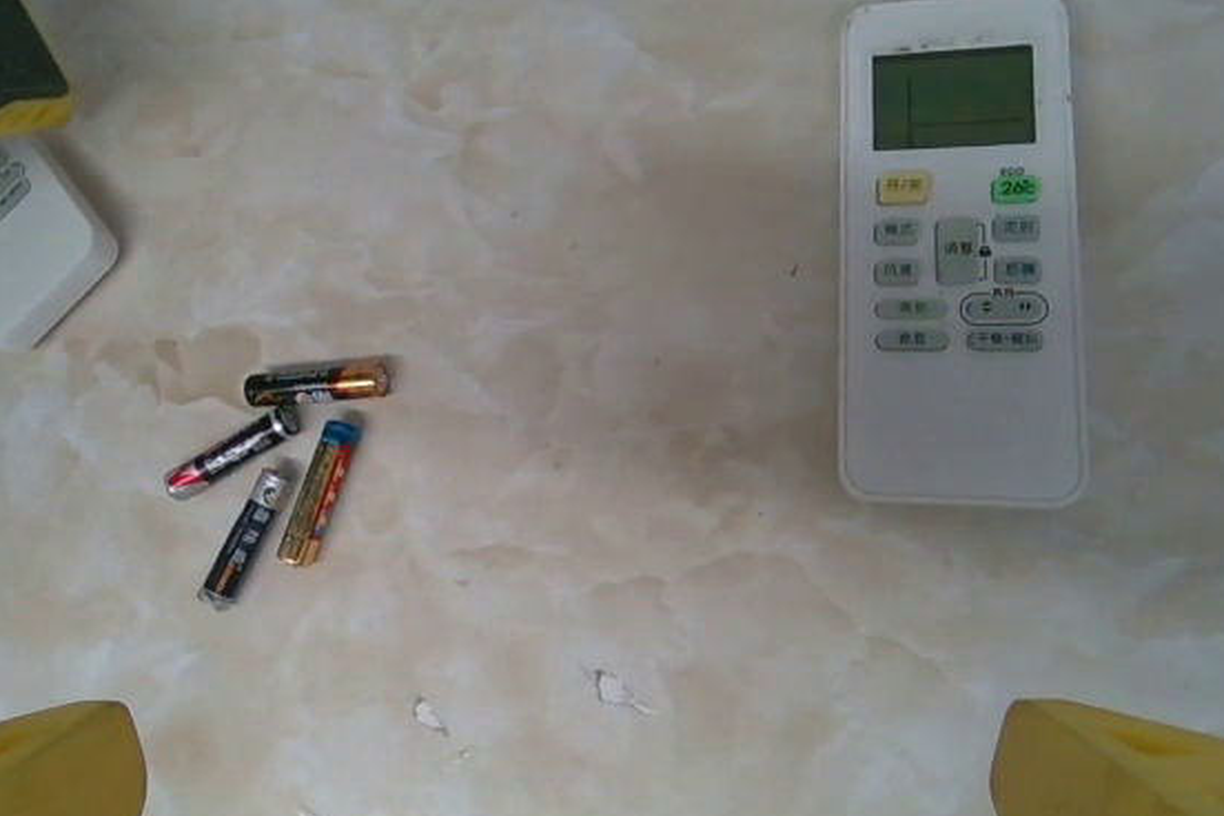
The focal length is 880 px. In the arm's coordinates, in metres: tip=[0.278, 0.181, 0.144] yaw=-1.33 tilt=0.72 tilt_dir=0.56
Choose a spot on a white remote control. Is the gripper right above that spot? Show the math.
White remote control: at (959, 251)
Going straight down, the gripper lands at: (707, 671)
Gap right in the picture ≈ 0.067 m
Gap up in the picture ≈ 0.099 m
Picture right, in the arm's axes = (cos(yaw), sin(yaw)) = (cos(-1.33), sin(-1.33)) = (0.238, -0.971)
Picture up, in the arm's axes = (-sin(yaw), cos(yaw)) = (0.971, 0.238)
Move = gap right × picture right + gap up × picture up = 0.067 × (0.238, -0.971) + 0.099 × (0.971, 0.238) = (0.112, -0.041) m
Goal = tip + move = (0.278, 0.181) + (0.112, -0.041) = (0.390, 0.140) m
Length of the move = √(0.112² + (-0.041)²) = 0.119 m
Lined up (within 0.02 m)? 0.119 ≥ 0.02, so no
